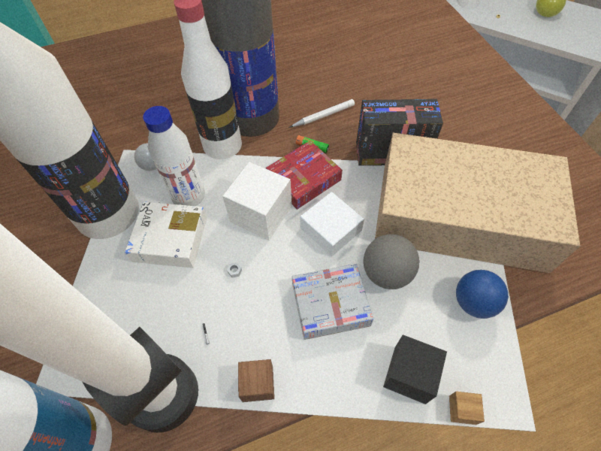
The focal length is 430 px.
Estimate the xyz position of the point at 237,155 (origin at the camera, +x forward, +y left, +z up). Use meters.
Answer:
(0.659, 0.096, 0.107)

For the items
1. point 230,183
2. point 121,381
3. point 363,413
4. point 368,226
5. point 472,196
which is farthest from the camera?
point 230,183

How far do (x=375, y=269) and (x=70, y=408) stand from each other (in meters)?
0.34

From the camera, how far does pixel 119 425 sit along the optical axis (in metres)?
0.47

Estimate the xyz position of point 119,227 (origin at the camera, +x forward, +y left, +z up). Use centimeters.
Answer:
(58.0, 24.3, -0.3)

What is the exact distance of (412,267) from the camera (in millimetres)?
497

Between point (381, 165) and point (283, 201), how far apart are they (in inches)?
6.79

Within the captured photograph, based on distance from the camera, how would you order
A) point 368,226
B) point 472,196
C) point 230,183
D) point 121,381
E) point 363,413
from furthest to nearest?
point 230,183, point 368,226, point 472,196, point 363,413, point 121,381

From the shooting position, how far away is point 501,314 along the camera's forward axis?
0.52 metres

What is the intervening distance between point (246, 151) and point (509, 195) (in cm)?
37.4

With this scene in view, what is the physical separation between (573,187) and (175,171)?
0.56m

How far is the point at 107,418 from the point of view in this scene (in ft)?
1.53

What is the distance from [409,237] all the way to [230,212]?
234 mm

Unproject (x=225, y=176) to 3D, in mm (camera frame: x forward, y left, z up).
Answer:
(638, 110, 73)

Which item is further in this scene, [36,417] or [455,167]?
[455,167]

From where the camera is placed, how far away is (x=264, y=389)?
1.465ft

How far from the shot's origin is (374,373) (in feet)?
1.60

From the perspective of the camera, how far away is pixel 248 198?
0.54m

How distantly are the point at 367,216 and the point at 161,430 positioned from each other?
0.36 metres

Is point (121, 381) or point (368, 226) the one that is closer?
point (121, 381)

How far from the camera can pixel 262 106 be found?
637 mm

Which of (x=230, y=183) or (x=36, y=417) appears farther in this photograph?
(x=230, y=183)

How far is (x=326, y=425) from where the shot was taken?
130.0cm
